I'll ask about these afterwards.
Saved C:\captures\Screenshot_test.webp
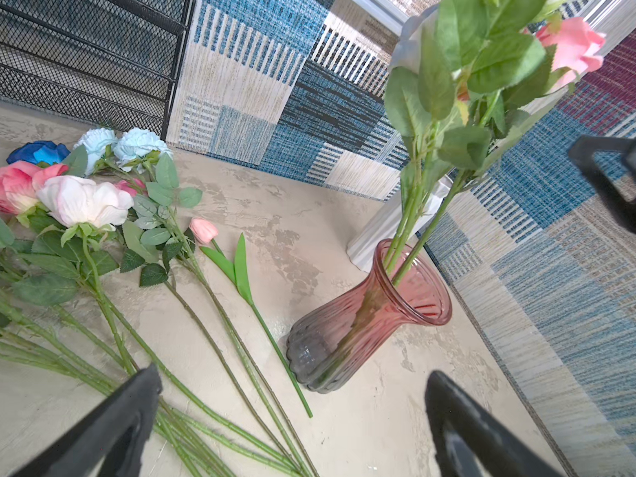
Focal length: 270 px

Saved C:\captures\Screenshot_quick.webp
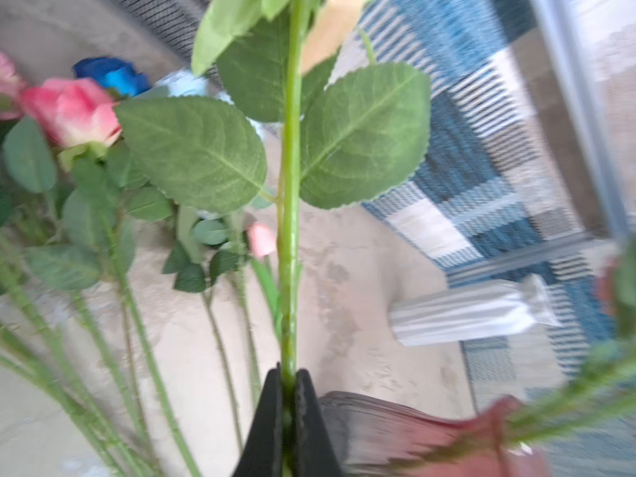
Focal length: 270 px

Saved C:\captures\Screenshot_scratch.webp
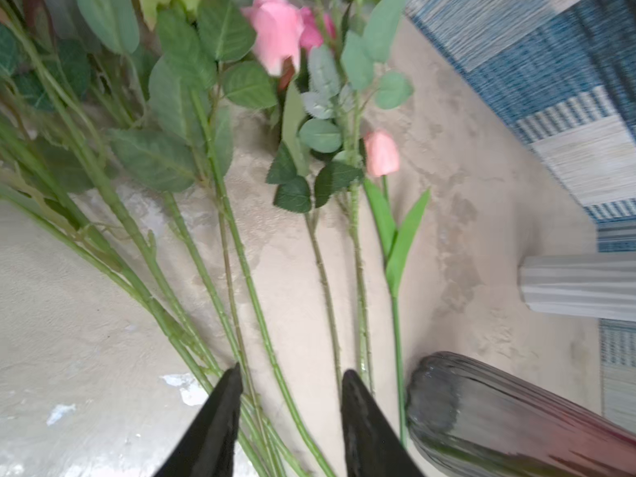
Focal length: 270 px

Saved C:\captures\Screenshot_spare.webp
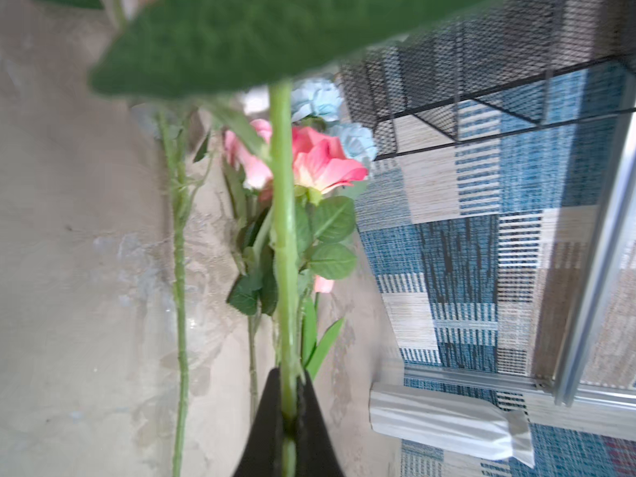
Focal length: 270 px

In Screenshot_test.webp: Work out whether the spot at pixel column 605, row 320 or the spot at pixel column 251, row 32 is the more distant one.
The spot at pixel column 605, row 320.

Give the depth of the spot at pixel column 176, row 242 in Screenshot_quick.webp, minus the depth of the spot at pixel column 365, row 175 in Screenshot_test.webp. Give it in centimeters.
-56.5 cm.

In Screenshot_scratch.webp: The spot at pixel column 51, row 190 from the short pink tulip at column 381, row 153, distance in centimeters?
About 24.6 cm.

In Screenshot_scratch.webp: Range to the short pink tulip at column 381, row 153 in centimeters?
About 26.7 cm.

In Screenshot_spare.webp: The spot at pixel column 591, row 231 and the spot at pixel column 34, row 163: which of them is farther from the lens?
The spot at pixel column 591, row 231.

